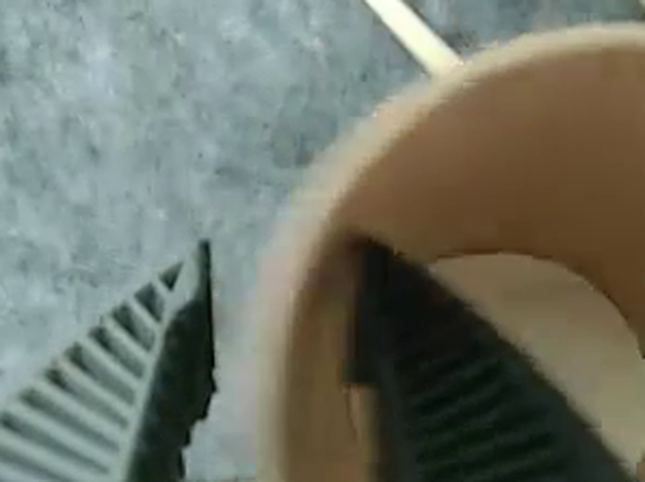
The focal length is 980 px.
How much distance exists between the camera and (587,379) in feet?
0.640

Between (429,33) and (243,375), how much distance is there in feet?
0.262

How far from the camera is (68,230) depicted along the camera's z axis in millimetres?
200

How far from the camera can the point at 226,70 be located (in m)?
0.195

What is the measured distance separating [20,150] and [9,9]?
28 millimetres

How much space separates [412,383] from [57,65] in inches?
4.63

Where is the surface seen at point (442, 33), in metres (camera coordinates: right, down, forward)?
(0.024, -0.042, 0.196)

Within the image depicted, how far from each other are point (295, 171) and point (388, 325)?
3.52 inches

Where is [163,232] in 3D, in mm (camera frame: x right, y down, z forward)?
(-32, -2, 201)

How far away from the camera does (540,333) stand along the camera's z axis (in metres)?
0.195

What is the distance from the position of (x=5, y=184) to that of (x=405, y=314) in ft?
0.360

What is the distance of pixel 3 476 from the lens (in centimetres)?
9.4

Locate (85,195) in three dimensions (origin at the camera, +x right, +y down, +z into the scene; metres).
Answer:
(-0.048, -0.009, 0.198)

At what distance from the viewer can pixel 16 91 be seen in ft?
0.633

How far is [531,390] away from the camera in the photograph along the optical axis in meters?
0.104

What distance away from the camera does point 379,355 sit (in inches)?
4.36

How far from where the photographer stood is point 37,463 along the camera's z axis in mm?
96

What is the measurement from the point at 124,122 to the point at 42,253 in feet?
0.104
